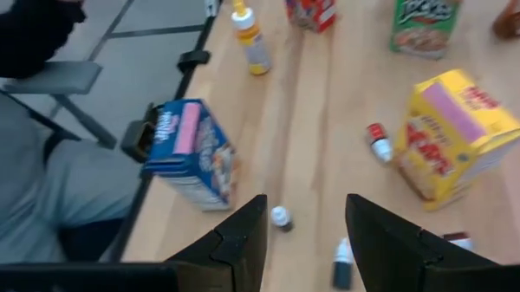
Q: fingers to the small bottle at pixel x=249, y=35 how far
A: 13.2 in.
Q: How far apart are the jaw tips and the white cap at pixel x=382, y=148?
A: 9.4 in.
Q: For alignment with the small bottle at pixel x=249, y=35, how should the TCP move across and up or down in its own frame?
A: 2.1 in to the left; 3.1 in up.
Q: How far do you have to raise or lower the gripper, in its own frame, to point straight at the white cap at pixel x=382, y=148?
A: 1.8 in down.
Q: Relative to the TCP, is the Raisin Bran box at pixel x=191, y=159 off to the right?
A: No.
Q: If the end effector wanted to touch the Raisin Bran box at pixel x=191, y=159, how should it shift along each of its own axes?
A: 3.4 in to the left; 1.2 in down; 5.1 in forward.
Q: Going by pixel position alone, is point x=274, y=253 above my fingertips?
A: No.
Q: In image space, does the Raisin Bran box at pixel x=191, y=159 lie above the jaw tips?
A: Yes.
